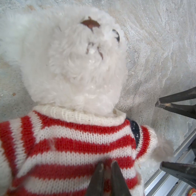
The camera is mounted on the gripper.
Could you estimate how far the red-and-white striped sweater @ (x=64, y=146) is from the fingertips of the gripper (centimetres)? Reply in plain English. Straight-line range from the fingertips to the red-and-white striped sweater @ (x=64, y=146): 4.1 cm.
